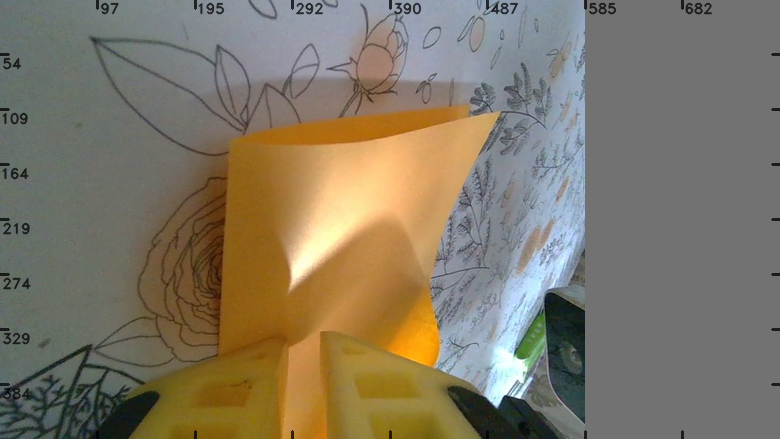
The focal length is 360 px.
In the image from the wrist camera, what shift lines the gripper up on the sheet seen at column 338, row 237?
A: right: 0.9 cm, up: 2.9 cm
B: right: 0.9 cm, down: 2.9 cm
A
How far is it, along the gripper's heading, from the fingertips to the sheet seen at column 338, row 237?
0.9 cm.
